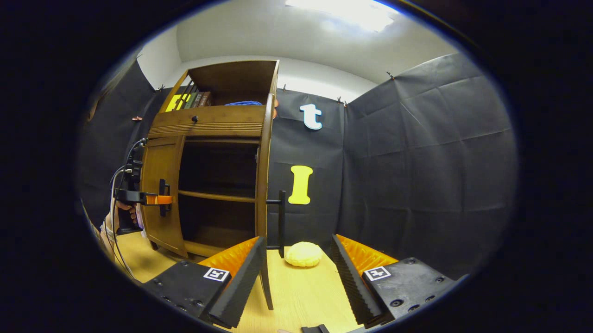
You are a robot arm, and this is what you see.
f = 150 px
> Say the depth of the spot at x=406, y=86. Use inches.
24.6 inches
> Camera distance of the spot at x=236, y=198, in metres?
0.467 metres
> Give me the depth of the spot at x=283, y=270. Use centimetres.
48.0 centimetres
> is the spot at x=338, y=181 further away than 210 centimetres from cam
no
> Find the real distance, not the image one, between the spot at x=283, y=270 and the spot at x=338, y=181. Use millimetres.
876 millimetres
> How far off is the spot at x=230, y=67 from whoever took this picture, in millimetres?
609 millimetres
